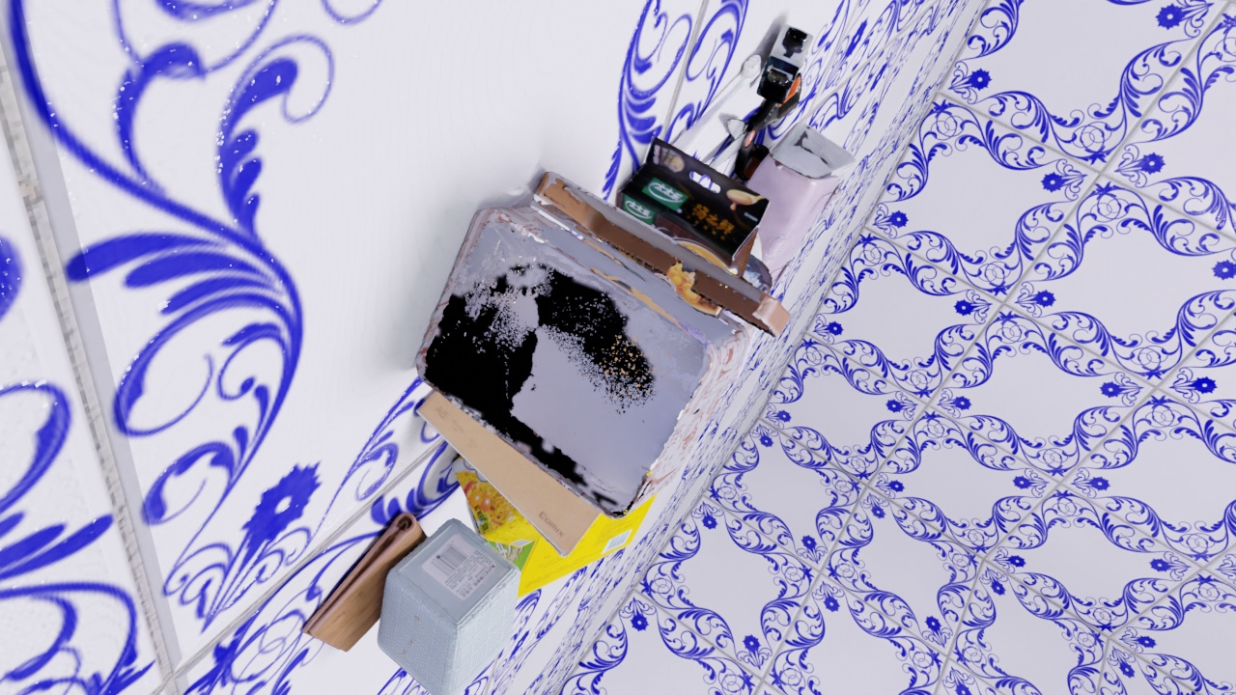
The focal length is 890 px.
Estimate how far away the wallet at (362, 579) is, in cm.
71.3
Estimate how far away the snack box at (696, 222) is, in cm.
74.8
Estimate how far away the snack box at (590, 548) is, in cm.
99.1
